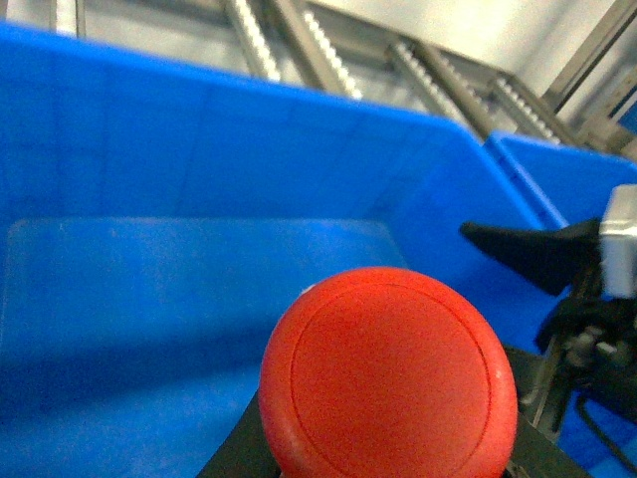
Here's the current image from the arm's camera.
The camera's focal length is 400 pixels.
The surface at [204, 177] is how far from the camera? I need it in centimetres. Answer: 34.6
How far do you reckon the surface at [113, 68] is from the surface at [81, 348]? I need it in centimetres. Answer: 19.4
Find the distance between the surface at [469, 380] and the camera. I need it in centimetres. Answer: 6.0
Taking 60 cm as the threshold, is the surface at [81, 348] beyond it from the camera? Answer: nope
Who is nearer to the camera, the surface at [113, 68] or the surface at [567, 132]? Answer: surface at [113, 68]
Looking at this photo, what's the depth of the surface at [312, 54]? I need it in centimetres. Answer: 75.8
Tell me if the surface at [213, 397] is nearer to the camera than 50 cm. Answer: yep
